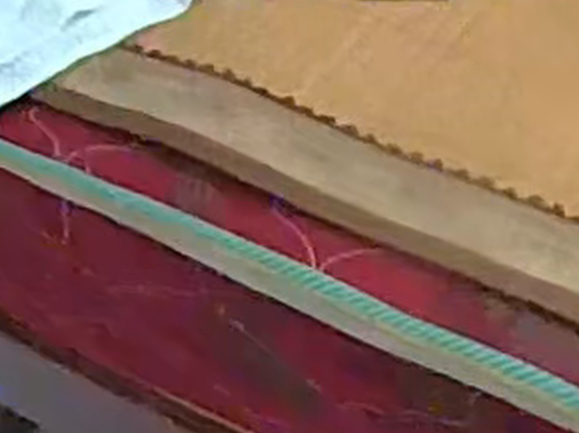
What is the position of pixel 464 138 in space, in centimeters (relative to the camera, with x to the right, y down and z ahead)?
(8.9, -4.0, 58.0)

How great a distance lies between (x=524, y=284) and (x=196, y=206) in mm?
171

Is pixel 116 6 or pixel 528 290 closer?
pixel 528 290

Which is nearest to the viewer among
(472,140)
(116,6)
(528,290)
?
(528,290)

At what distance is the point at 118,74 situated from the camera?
64.2cm

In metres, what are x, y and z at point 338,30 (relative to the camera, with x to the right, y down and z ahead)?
(0.028, -0.105, 0.645)

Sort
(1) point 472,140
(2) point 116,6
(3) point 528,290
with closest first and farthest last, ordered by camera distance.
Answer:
1. (3) point 528,290
2. (1) point 472,140
3. (2) point 116,6

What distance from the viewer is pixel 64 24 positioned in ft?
2.210

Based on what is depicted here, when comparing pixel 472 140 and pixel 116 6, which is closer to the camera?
pixel 472 140

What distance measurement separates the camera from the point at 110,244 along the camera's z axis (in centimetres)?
65.4

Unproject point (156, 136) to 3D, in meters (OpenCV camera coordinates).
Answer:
(-0.069, -0.042, 0.606)

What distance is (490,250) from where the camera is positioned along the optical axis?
20.70 inches

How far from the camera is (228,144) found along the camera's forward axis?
1.910 feet

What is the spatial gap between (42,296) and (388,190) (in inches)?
11.24

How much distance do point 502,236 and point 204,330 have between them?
206mm

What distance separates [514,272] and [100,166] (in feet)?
0.734

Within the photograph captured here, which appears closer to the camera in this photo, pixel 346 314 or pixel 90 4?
pixel 346 314

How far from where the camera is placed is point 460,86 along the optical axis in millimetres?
607

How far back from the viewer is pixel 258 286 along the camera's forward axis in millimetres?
567

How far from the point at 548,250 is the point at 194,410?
27.7 cm

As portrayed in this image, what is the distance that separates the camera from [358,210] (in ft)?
1.815

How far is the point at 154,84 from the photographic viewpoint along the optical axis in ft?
2.064

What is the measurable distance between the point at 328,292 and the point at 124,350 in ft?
0.739
